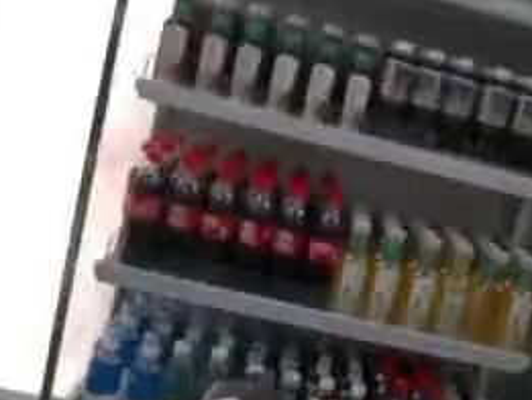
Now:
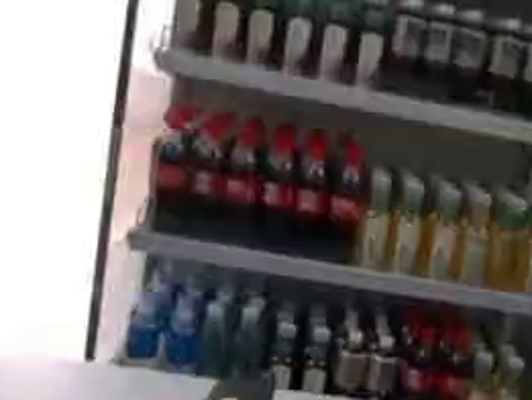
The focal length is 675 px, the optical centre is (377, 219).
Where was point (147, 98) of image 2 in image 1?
[125, 127]
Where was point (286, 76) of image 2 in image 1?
[270, 113]
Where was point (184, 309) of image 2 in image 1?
[150, 345]
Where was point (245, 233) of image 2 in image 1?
[218, 271]
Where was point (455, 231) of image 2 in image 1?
[434, 280]
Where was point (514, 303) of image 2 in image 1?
[492, 357]
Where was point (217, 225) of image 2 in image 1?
[189, 260]
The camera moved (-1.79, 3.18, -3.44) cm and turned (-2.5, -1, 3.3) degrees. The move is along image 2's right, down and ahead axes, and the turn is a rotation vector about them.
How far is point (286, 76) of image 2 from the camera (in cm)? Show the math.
In image 1: (270, 113)
Lens distortion: small
Corrected for the turn = (270, 113) rotated by (2.5, 1, -3.3) degrees = (274, 89)
Shift in y = 89 - 76 = 13 px
Pixels from centre = 89 - 219 = -130 px
Depth = (focal length * move down - pixels from centre * move ahead) / shift = (675 * 3.18 - (-130) * (-3.44)) / 13 = (2146.5 - 447.2) / 13 = 1699.3 / 13 = 130.7 cm
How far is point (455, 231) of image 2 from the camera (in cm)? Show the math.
In image 1: (434, 280)
Lens distortion: small
Corrected for the turn = (434, 280) rotated by (2.5, 1, -3.3) degrees = (448, 247)
Shift in y = 247 - 231 = 16 px
Pixels from centre = 247 - 219 = 28 px
Depth = (focal length * move down - pixels from centre * move ahead) / shift = (675 * 3.18 - 28 * (-3.44)) / 16 = (2146.5 - (-96.32)) / 16 = 2242.82 / 16 = 140.2 cm
